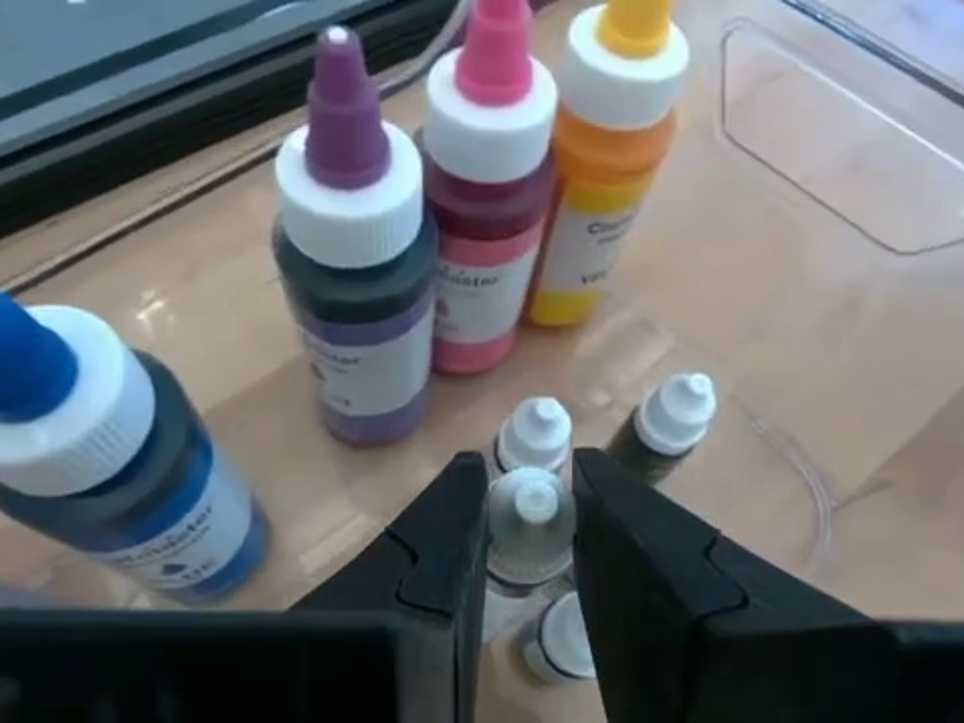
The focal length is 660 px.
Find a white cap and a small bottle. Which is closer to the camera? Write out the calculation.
White cap: at (619, 89), depth ≈ 15.2 cm
Small bottle: at (63, 408), depth ≈ 9.0 cm
Comparison: 9.0 < 15.2
Answer: small bottle
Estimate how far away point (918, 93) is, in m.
0.310
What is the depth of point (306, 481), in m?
0.205
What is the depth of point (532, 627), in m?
0.183
